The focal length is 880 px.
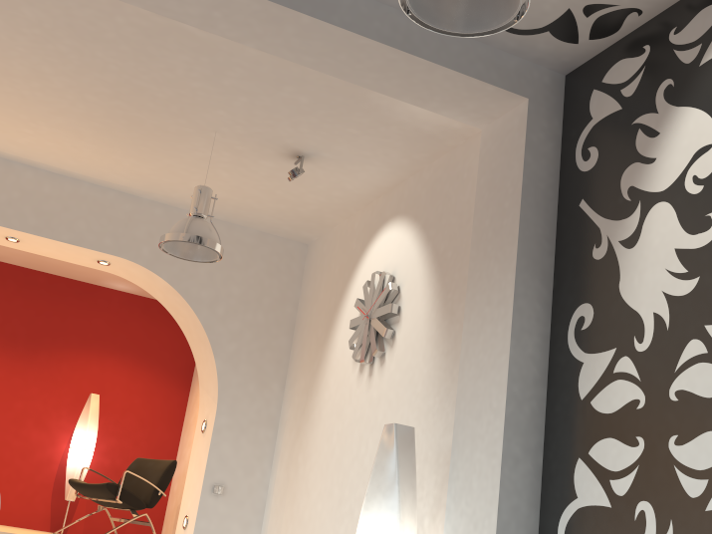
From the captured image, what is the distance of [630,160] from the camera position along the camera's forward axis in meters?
3.68

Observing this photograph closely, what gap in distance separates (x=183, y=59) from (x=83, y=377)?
5.35m

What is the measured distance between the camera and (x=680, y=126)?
11.3 ft

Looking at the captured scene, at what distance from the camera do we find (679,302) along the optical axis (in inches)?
127

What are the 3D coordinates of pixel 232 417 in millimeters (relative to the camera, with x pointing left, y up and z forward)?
(918, -1118, 6589)

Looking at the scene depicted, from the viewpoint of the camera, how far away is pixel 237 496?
6.47 meters

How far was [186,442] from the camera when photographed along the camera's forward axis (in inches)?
358

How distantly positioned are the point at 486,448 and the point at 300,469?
103 inches

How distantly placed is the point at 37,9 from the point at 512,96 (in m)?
2.39

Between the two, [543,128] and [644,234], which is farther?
[543,128]

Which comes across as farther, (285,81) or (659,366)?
(285,81)

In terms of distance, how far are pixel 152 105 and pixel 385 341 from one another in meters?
1.99

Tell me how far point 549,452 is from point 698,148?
1.35 meters

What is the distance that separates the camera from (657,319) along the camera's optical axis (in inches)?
130

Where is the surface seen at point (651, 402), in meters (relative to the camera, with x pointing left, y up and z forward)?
(-1.06, -0.49, 3.24)

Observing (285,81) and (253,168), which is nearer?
(285,81)

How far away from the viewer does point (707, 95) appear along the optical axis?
132 inches

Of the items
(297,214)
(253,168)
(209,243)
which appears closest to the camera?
(209,243)

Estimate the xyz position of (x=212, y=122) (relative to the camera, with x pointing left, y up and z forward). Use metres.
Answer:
(0.87, 0.88, 5.28)

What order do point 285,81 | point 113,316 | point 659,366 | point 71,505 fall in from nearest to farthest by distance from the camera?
point 659,366, point 285,81, point 71,505, point 113,316

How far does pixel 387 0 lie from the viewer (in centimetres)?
389

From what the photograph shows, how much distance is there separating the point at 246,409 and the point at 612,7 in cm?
410

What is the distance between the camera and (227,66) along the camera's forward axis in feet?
15.2
